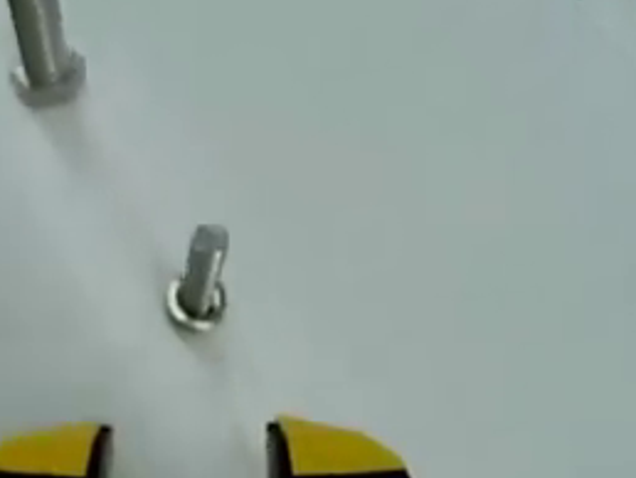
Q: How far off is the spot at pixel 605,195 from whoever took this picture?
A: 26.7 cm from the camera.
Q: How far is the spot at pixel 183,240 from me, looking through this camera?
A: Looks like 18.7 cm.
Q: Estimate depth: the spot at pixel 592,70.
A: Looks like 32.4 cm.
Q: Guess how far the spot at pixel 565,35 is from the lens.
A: The spot at pixel 565,35 sits about 33.4 cm away.
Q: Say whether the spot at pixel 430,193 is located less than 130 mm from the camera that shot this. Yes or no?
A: No
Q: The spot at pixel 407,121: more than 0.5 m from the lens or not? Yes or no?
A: No
